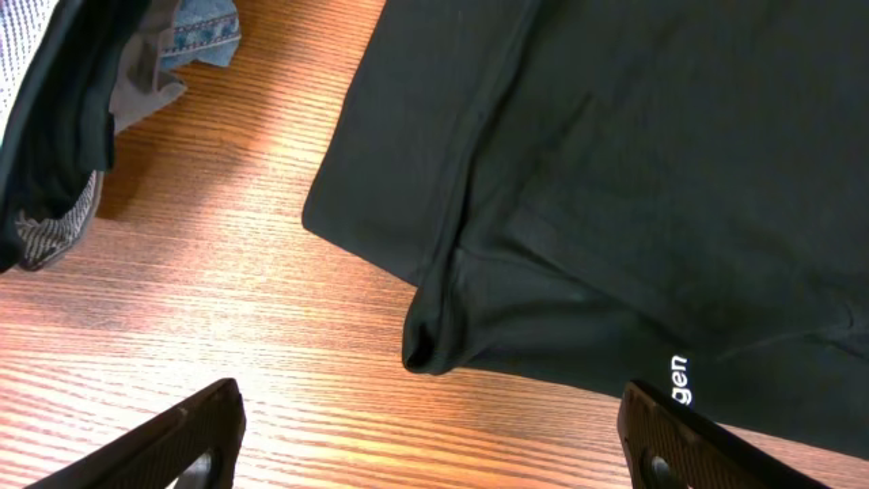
| L/R of the fabric located at x=592, y=170 w.r.t. gripper | right |
| the fabric located at x=592, y=170 approach depth from fingertips | 5.7 inches |
